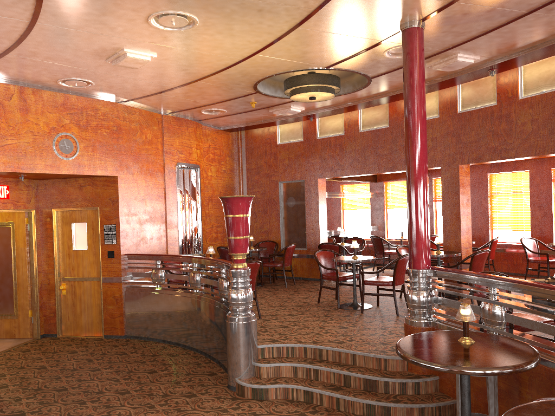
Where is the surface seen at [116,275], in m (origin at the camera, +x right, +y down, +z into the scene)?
(-2.43, 0.92, 7.24)

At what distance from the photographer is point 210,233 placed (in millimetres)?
9518

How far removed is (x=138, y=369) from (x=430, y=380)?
3391 millimetres

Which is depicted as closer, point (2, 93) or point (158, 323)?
point (2, 93)

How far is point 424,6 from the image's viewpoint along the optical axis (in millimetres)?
4209

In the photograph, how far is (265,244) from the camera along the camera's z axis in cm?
1013

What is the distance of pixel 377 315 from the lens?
6443 millimetres

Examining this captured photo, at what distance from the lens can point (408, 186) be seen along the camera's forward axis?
4628 millimetres

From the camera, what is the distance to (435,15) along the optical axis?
4.42 metres

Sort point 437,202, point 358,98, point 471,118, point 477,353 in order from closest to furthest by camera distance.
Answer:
point 477,353 < point 471,118 < point 358,98 < point 437,202

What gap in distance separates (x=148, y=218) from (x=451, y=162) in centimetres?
489

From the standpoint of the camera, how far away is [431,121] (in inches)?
305

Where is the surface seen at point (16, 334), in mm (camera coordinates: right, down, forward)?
(-4035, 1853, 7430)

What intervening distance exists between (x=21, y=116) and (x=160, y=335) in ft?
11.4

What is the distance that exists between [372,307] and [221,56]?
4.01 meters

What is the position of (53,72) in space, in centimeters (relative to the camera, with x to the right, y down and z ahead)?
(-268, -171, 576)

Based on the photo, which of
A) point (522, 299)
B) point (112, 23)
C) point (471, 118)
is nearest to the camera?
point (522, 299)

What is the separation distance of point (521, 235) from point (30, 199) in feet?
29.0

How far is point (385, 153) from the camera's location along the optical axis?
27.8ft

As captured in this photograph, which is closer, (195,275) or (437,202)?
(195,275)

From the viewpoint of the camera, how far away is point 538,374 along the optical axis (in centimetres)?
339

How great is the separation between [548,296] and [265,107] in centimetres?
577
